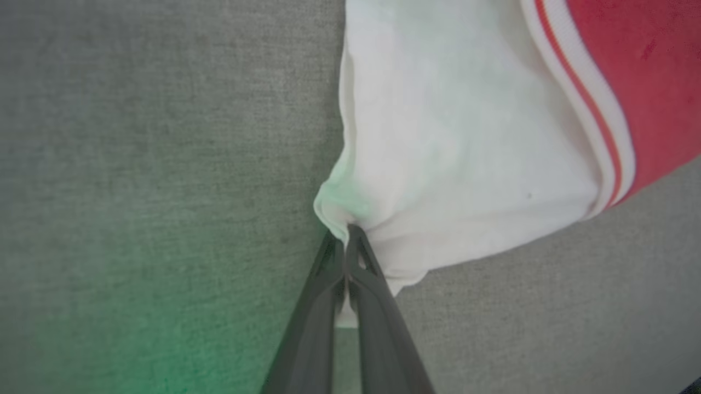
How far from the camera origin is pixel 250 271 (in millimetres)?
83

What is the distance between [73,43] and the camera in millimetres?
69

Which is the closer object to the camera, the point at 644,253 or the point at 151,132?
the point at 151,132

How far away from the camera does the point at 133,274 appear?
0.073 meters

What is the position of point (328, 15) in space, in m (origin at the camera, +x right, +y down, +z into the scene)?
(-0.007, -0.061, 0.093)

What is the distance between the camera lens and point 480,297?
0.358 ft

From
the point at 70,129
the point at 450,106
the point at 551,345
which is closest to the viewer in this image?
the point at 70,129

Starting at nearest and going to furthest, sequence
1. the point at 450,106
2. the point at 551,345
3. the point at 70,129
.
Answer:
the point at 70,129, the point at 450,106, the point at 551,345

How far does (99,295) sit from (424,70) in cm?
12.0

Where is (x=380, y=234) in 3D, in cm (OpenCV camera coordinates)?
(1.1, 1.5, 9.2)

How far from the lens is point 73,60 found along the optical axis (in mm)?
69

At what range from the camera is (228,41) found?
0.272 feet

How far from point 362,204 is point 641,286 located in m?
0.170

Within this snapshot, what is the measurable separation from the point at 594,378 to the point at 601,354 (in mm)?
13

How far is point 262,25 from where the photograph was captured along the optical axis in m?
0.086

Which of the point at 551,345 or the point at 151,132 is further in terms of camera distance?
the point at 551,345

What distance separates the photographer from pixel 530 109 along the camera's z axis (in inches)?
4.03

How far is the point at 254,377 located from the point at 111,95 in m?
0.093

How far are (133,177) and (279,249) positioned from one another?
0.149ft

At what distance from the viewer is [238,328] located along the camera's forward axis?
82 mm

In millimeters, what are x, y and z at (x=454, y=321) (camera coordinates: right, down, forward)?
(42, 52, 106)

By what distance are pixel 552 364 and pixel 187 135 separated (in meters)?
0.179

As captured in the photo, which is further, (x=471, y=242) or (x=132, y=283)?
(x=471, y=242)
